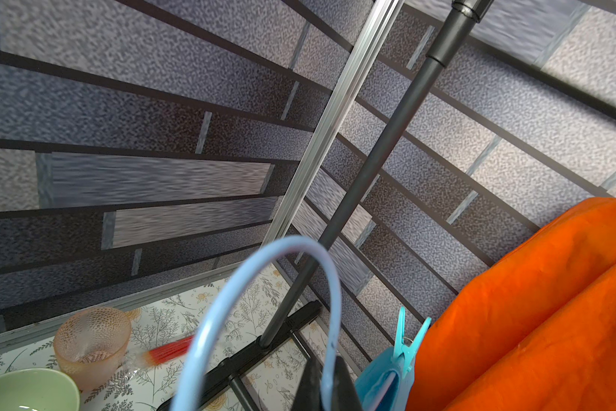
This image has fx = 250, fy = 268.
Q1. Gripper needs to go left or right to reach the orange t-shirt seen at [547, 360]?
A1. Right

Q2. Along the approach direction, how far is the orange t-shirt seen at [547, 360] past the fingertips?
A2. 11.6 centimetres

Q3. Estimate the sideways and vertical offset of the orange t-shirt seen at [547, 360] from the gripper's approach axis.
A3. 24.0 centimetres to the right; 15.5 centimetres down

